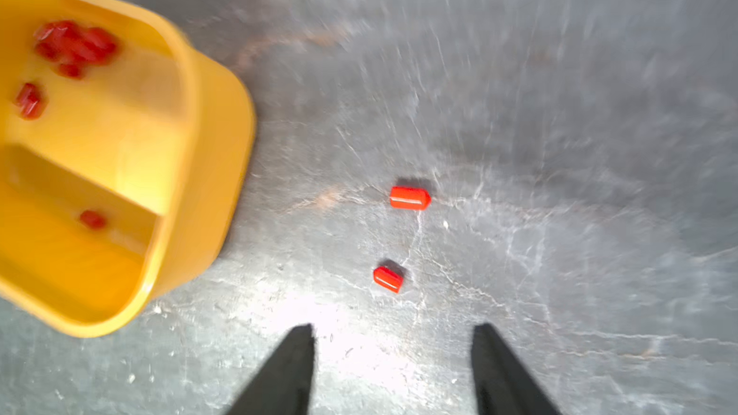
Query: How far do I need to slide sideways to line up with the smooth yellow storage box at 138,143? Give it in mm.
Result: left: 194 mm
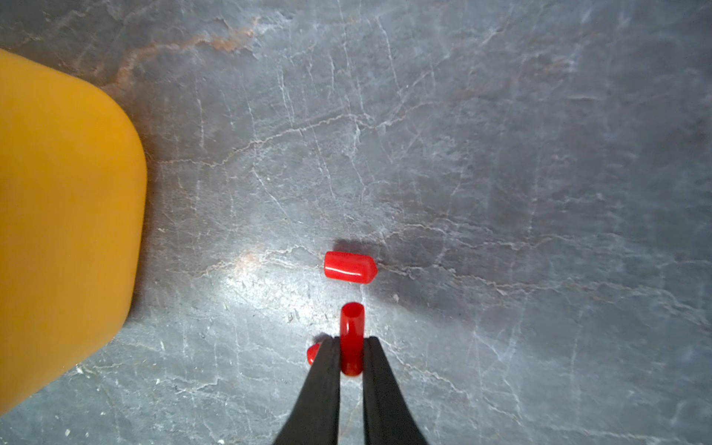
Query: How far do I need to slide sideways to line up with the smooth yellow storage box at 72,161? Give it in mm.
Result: left: 107 mm
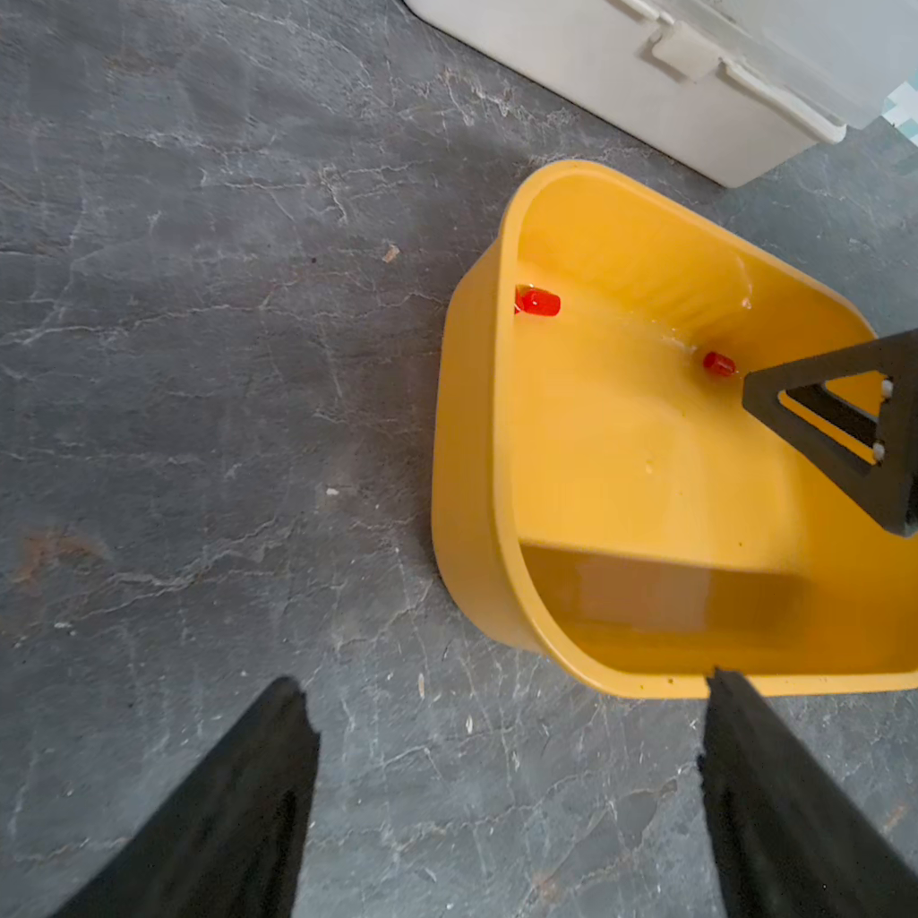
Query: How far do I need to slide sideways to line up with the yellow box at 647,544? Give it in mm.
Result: right: 66 mm
